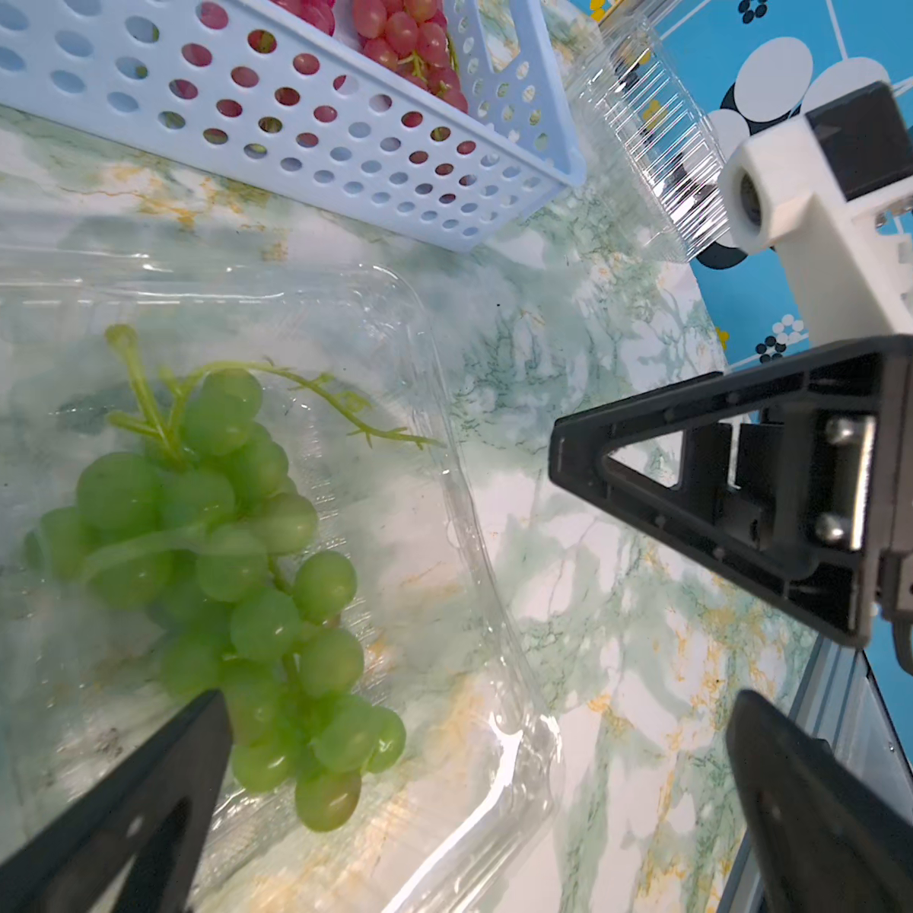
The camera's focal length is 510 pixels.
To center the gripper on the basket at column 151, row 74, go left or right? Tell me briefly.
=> Left, as far as I can tell.
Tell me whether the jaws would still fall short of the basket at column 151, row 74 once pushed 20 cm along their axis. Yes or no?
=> no
